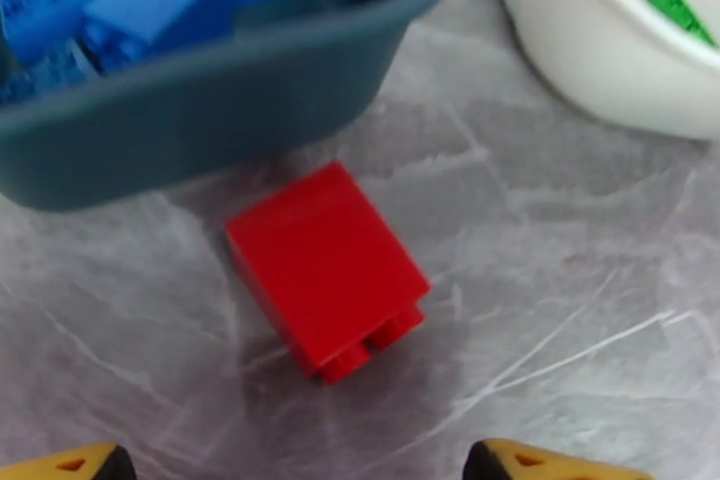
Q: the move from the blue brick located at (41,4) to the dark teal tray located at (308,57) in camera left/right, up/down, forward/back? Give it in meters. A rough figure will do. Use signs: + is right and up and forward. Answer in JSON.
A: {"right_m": 0.10, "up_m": -0.05, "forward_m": -0.05}
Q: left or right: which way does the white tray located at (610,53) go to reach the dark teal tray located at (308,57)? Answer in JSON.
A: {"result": "left"}
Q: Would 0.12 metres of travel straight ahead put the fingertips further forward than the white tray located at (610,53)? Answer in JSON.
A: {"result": true}
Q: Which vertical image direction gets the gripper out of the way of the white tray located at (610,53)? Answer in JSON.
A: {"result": "down"}
